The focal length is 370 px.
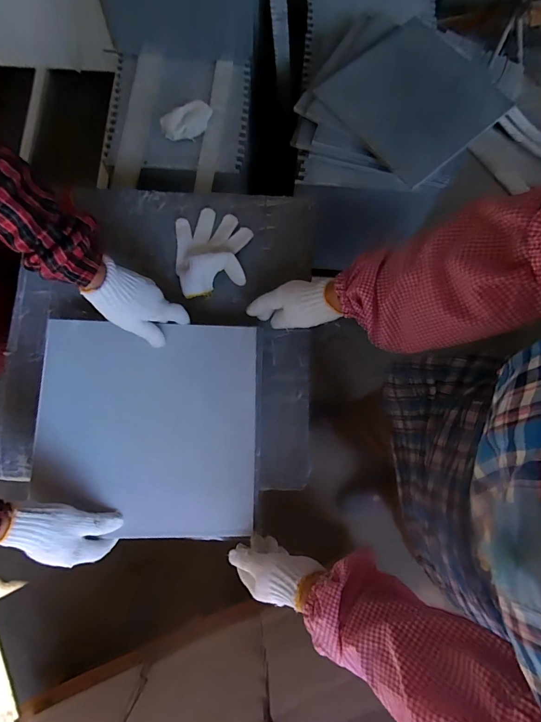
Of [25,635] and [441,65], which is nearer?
[441,65]

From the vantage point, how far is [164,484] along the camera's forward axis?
21.17 inches

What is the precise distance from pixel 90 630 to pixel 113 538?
108.9cm

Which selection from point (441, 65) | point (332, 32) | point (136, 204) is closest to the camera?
point (136, 204)

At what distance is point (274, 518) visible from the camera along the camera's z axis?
112.0 cm

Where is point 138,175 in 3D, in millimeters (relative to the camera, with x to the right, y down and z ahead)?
(-308, -431, 888)

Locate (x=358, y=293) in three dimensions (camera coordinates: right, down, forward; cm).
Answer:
(10.4, -7.9, 44.5)

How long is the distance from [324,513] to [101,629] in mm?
890

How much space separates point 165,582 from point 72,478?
3.753 feet

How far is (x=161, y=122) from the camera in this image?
0.905 m

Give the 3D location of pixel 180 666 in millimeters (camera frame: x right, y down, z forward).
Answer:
(-216, 732, 869)

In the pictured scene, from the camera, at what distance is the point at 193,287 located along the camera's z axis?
0.620 metres

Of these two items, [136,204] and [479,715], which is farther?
[136,204]

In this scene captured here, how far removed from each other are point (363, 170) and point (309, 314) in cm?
53.5

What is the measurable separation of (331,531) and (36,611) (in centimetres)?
100.7

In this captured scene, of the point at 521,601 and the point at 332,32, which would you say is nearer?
the point at 521,601

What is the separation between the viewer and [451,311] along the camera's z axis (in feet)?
1.260

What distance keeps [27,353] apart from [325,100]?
793 millimetres

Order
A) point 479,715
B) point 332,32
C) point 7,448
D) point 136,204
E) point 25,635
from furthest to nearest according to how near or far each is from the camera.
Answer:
point 25,635, point 332,32, point 136,204, point 7,448, point 479,715

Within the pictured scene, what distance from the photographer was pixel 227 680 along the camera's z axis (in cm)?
76.7

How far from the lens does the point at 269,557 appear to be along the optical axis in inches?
18.80

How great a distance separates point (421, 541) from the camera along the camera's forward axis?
603 millimetres

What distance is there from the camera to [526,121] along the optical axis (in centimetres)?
156.1
